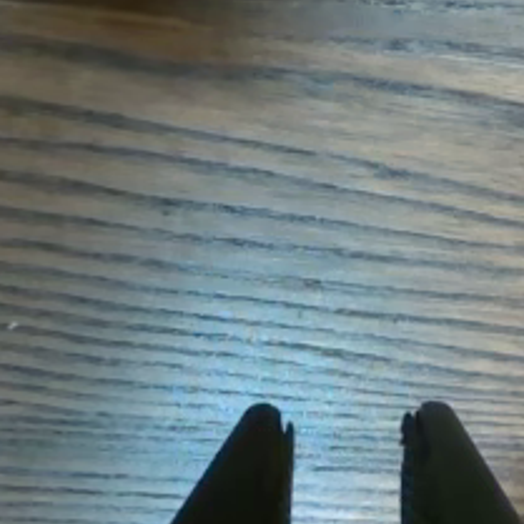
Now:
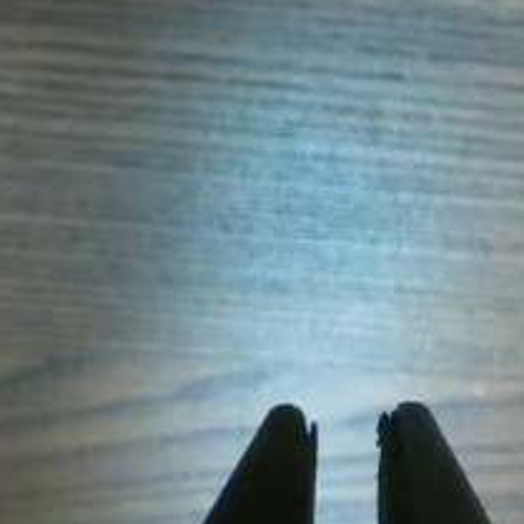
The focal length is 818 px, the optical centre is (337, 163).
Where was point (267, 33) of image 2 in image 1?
[154, 453]
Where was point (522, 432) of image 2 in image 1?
out of view
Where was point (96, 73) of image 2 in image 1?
out of view
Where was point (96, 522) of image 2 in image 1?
out of view
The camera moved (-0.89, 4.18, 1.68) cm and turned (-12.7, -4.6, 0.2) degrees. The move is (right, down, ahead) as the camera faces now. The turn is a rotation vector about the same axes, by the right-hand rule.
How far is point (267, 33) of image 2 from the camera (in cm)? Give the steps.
Match in image 1: (154, 453)
Lens distortion: small
Corrected for the turn = (154, 453) rotated by (12.7, 4.6, -0.2) degrees = (230, 259)
Shift in y = 259 - 33 = 226 px
Pixels from centre = 259 - 163 = 96 px
Depth = (focal length * move down - pixels from centre * move ahead) / shift = (818 * 4.18 - 96 * 1.68) / 226 = (3419.24 - 161.28) / 226 = 3257.96 / 226 = 14.4 cm
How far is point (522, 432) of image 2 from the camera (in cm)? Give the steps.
Match in image 1: out of view, so can't triangulate
Depth by eye ~ 20.5 cm
